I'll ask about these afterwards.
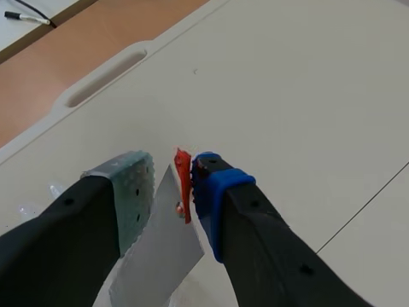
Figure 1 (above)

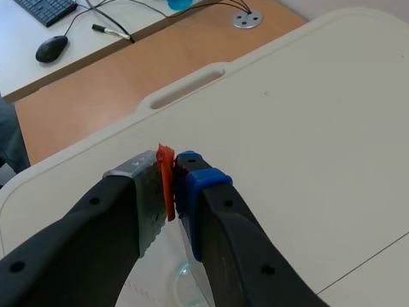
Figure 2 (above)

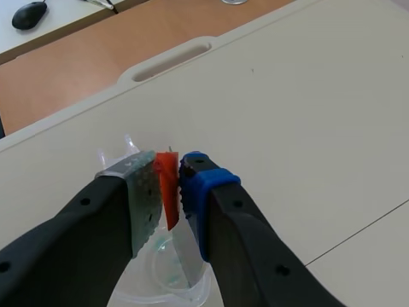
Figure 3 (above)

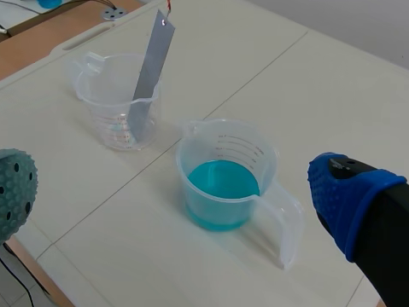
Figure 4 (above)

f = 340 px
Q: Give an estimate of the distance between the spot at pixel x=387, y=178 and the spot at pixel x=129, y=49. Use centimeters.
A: Approximately 51.1 centimetres
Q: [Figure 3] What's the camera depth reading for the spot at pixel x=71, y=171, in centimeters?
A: Approximately 33.0 centimetres
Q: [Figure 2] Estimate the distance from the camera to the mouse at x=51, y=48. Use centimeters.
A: Approximately 86.1 centimetres
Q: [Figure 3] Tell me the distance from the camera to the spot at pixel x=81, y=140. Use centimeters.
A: Approximately 34.9 centimetres
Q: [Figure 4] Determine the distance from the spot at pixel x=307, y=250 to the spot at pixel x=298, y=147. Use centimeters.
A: Approximately 13.7 centimetres
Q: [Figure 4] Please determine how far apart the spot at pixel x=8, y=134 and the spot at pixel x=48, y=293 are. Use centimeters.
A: Approximately 21.9 centimetres
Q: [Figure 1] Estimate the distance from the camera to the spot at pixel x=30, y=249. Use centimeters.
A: Approximately 6.9 centimetres
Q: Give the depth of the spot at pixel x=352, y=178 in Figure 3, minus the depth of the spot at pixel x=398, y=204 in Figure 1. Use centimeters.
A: 4.8 centimetres
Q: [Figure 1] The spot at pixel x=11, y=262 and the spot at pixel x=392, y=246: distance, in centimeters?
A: Approximately 24.5 centimetres
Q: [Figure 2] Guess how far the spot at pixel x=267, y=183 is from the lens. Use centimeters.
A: Approximately 32.0 centimetres
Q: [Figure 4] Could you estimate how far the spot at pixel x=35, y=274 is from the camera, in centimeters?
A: Approximately 31.7 centimetres
